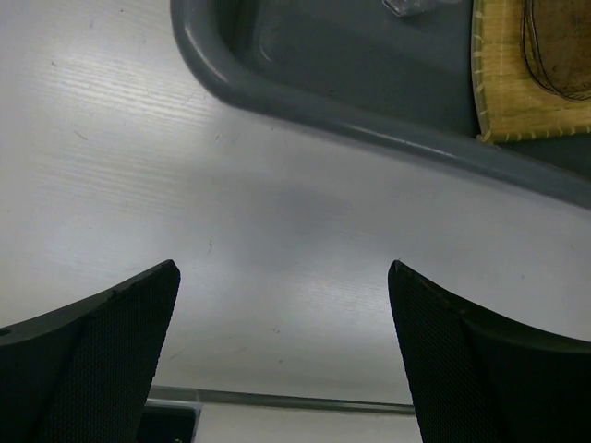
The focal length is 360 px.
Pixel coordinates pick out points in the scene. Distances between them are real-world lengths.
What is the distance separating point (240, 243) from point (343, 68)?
0.623 feet

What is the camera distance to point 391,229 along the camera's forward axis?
0.386 metres

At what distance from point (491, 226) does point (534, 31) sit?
197 mm

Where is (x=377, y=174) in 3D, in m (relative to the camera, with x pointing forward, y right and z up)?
(0.366, 0.082, 0.050)

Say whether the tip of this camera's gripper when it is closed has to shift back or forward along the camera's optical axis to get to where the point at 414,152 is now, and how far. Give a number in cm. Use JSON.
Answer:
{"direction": "forward", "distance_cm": 6.9}

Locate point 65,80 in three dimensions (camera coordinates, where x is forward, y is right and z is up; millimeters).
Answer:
(293, -188, 118)

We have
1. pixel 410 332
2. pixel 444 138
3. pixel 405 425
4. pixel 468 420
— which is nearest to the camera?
pixel 468 420

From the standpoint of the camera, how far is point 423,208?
15.20 inches

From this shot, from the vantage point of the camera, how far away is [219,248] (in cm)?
35.6

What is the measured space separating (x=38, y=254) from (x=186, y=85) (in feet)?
0.667

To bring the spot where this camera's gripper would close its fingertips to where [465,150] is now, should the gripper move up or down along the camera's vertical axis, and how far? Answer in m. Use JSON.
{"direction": "up", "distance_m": 0.062}

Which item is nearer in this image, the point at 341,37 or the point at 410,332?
the point at 410,332

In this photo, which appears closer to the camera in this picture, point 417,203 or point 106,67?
point 106,67

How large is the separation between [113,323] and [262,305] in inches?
11.52

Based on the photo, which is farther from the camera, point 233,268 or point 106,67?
point 233,268

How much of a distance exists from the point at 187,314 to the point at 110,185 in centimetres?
14.5

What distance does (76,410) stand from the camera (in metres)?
0.080

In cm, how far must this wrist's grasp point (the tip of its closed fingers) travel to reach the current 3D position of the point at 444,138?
13.4

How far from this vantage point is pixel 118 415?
99 millimetres

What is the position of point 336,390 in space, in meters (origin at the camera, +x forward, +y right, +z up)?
(0.430, 0.049, -0.198)

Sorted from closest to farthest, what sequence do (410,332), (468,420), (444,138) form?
1. (468,420)
2. (410,332)
3. (444,138)

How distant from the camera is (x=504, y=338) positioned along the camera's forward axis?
2.82 inches

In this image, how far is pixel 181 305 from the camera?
1.197 ft

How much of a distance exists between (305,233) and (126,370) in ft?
0.898

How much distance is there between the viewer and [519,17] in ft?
1.102

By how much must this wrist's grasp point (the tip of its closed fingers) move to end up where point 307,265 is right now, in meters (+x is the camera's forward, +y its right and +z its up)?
(0.229, 0.018, -0.025)

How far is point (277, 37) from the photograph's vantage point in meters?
0.312
